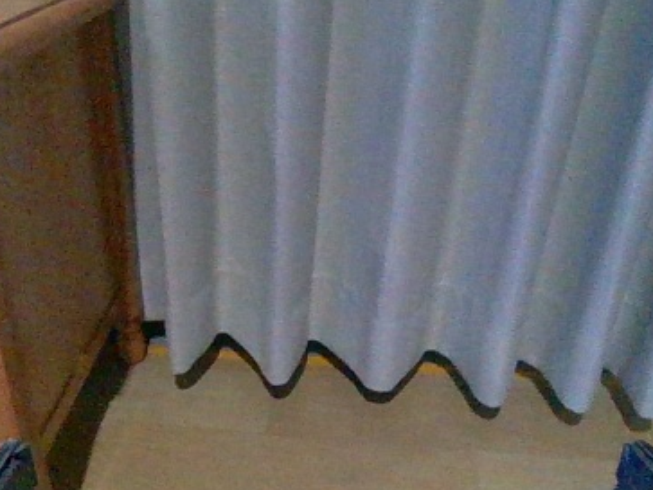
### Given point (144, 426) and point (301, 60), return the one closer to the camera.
Looks like point (301, 60).

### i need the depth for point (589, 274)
Maybe 34.1 inches.

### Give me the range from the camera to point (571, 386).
Its depth is about 35.8 inches.

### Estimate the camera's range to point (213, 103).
31.7 inches from the camera.

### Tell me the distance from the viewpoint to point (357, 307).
Point (357, 307) sits about 36.1 inches away.

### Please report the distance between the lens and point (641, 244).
Roughly 32.4 inches.

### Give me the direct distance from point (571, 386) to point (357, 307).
I'd say 11.2 inches.

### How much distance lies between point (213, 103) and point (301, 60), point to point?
Looks like 4.6 inches.

